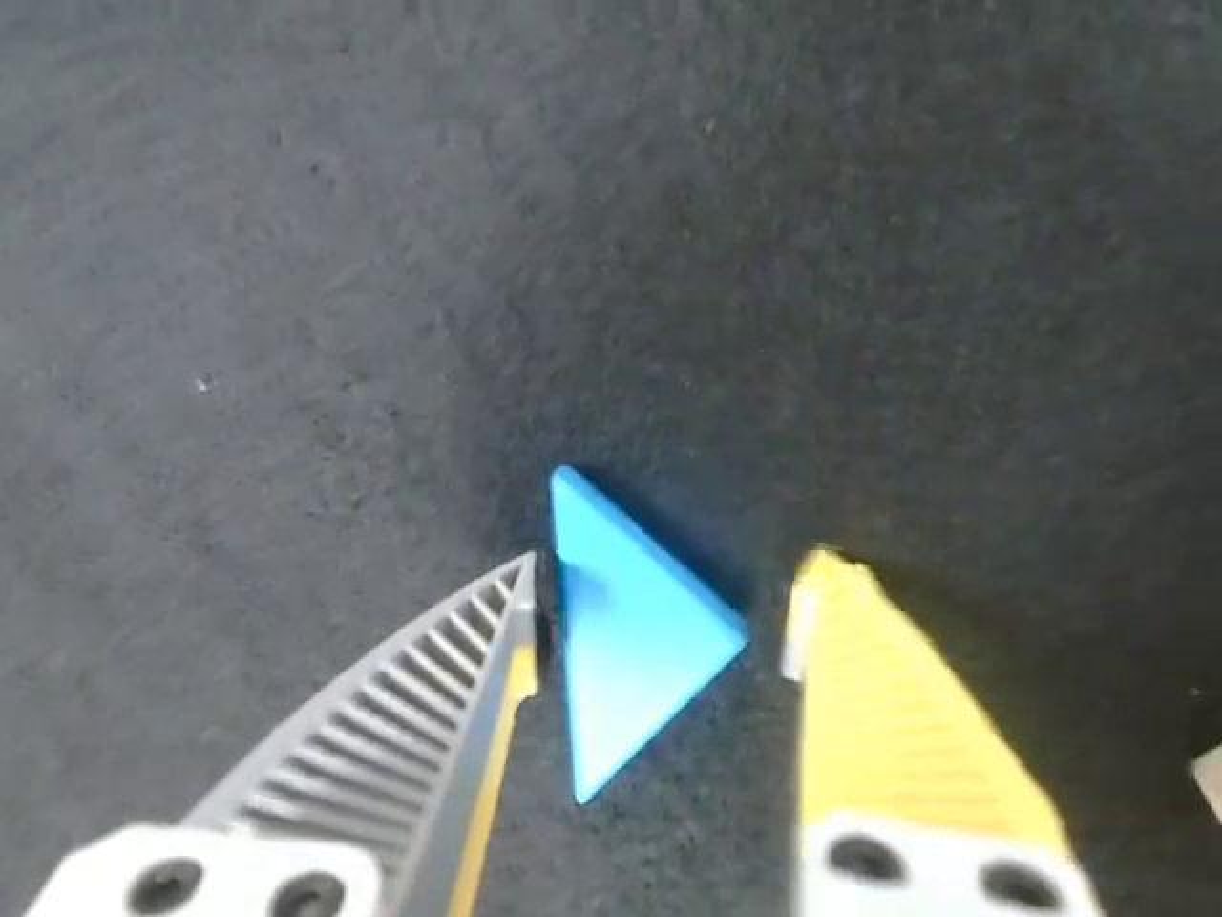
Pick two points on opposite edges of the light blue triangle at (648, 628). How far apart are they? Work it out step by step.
True size ≈ 2.8 cm
Edge pixels: (563, 635), (742, 621)
Apparent size = √((742 - 563)² + (635 - 621)²) = 180 px
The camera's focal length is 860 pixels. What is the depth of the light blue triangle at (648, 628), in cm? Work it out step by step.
Distance from the camera = focal length × true size / apparent size = 860 × 2.8 / 180 = 13.4 cm
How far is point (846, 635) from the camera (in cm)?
10.7
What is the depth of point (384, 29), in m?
0.124
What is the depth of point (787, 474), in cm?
12.7
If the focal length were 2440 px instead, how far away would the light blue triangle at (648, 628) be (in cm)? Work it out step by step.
Distance from the camera = focal length × true size / apparent size = 2440 × 2.8 / 180 = 38.0 cm
